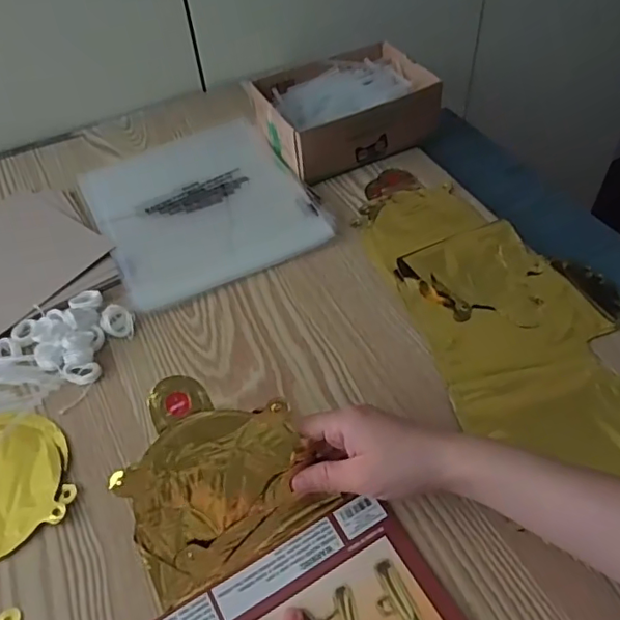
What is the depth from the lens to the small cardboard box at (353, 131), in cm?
66.6
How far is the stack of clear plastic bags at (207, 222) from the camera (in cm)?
61.9
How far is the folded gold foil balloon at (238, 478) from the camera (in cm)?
38.7
